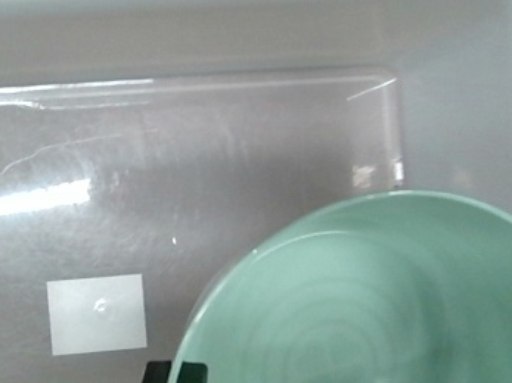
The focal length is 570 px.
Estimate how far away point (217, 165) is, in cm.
28.1
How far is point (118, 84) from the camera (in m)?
0.28
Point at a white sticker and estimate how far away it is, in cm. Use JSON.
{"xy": [96, 314], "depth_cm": 27.8}
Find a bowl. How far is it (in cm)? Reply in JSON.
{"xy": [419, 379], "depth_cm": 19.8}
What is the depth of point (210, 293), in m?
0.15
